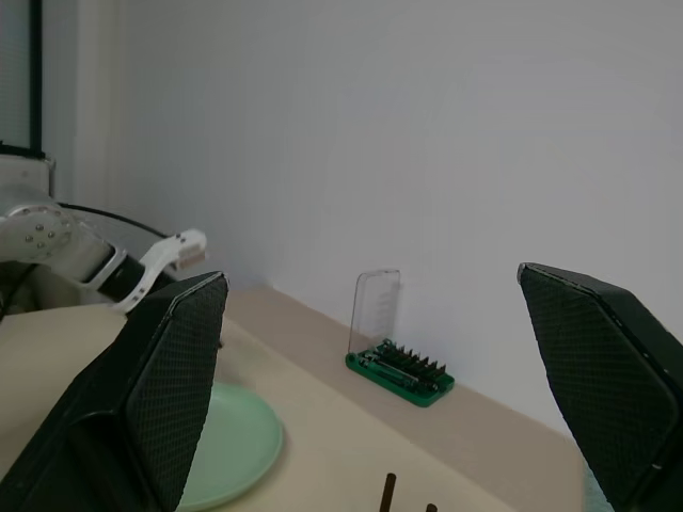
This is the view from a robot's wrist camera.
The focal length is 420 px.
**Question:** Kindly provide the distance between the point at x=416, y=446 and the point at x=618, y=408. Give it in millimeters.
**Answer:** Looks like 492 mm.

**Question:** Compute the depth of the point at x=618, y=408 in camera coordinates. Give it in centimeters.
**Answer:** Maybe 6.7 cm.

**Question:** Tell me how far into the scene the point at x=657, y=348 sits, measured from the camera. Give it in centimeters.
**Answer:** Estimated at 6.3 cm.

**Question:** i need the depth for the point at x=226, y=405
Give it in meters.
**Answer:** 0.497 m, roughly.

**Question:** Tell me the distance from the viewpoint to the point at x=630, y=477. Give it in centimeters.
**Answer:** 6.5 cm, roughly.

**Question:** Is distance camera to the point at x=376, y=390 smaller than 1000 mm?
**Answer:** Yes

